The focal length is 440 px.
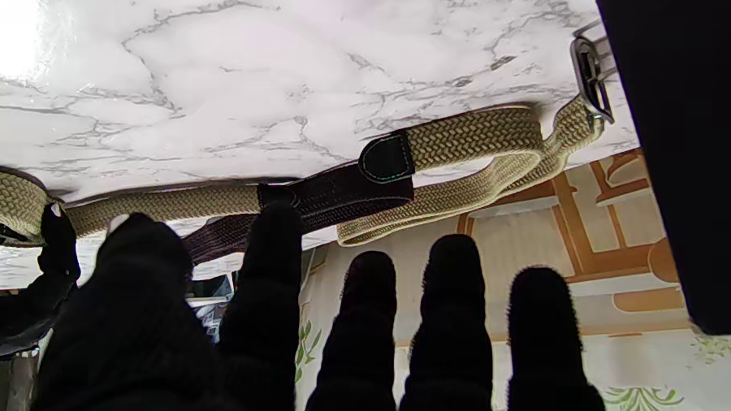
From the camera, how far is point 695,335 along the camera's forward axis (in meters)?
0.482

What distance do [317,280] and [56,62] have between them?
2.394 feet

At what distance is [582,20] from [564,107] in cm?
10.8

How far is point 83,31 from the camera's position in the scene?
0.556ft

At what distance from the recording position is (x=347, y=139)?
1.059 ft

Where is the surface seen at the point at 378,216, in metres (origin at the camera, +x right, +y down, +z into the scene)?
(0.013, 0.012, 0.499)

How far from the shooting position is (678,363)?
48.5 centimetres

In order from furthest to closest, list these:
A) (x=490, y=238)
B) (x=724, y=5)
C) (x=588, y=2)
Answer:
(x=490, y=238)
(x=588, y=2)
(x=724, y=5)

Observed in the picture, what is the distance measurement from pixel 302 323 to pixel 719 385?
2.106 feet

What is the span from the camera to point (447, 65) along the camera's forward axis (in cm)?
23.9

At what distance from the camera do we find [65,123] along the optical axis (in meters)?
0.237

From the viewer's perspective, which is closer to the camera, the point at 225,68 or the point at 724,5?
the point at 724,5

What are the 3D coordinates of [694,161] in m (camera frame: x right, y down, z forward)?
(0.121, -0.016, 0.170)

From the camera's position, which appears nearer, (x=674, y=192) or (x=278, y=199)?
(x=674, y=192)

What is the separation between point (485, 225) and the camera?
64.7 cm

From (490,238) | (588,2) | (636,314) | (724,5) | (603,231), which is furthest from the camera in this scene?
(490,238)

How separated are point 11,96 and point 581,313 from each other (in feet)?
1.910

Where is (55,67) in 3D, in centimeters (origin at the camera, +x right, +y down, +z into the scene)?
(-13.8, -6.2, 18.8)

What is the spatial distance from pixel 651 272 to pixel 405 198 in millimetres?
326

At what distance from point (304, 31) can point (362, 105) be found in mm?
86

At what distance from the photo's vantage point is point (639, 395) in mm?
499

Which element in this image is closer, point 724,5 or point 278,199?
point 724,5

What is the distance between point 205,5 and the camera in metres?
0.166
